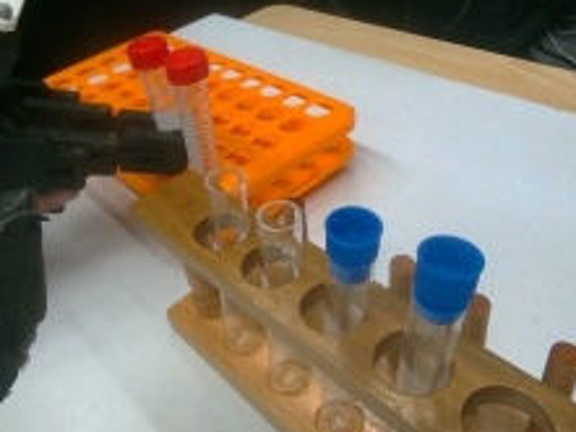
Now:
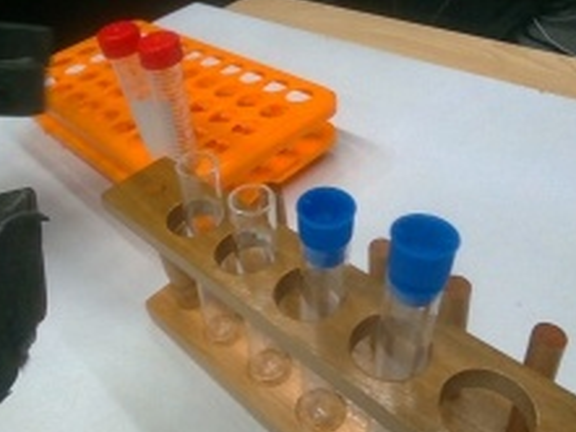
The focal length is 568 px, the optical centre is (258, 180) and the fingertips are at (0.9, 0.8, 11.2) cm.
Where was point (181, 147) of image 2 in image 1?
[204, 160]
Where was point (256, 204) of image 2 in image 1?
[280, 218]
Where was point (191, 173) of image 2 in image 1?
[219, 187]
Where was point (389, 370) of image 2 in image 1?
[410, 385]
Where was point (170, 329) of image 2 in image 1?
[191, 337]
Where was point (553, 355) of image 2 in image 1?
[571, 373]
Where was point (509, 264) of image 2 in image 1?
[526, 282]
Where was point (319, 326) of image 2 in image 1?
[343, 340]
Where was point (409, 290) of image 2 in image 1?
[433, 308]
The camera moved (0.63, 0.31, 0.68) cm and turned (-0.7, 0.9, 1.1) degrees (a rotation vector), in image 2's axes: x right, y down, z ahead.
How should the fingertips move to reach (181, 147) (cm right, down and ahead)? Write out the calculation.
In image 1: (204, 160)
Lens distortion: small, but the point shifts too little to triangulate reliably
Depth by eye ≈ 29.6 cm
Right of the camera = (x - centre x) × depth / focal length = (181 - 258) × 29.6 / 568 = -4.0 cm
Down from the camera = (y - centre y) × depth / focal length = (147 - 180) × 29.6 / 568 = -1.7 cm
From the fingertips = (right, down, depth) - fingertips = (-4.0, -1.7, 29.6) - (0.9, 0.8, 11.2) = (-4.9, -2.5, 18.4) cm
Between the fingers? no
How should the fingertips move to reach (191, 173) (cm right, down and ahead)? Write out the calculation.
In image 1: (219, 187)
Lens distortion: small
Without the rotation = (219, 187) rotated by (0.7, -0.9, -1.1) degrees = (210, 181)
Parallax in x = 210 - 191 = 19 px
Pixels from centre = 210 - 258 = -48 px
Depth = (focal length × move right - pixels from centre × move ahead) / parallax = (568 × 0.63 - (-48) × 0.68) / 19 = (357.84 - (-32.64)) / 19 = 390.48 / 19 = 20.6 cm
Right of the camera = (x - centre x) × depth / focal length = (191 - 258) × 20.6 / 568 = -2.4 cm
Down from the camera = (y - centre y) × depth / focal length = (173 - 180) × 20.6 / 568 = -0.3 cm
From the fingertips = (right, down, depth) - fingertips = (-2.4, -0.3, 20.6) - (0.9, 0.8, 11.2) = (-3.3, -1.1, 9.4) cm
Between the fingers? no
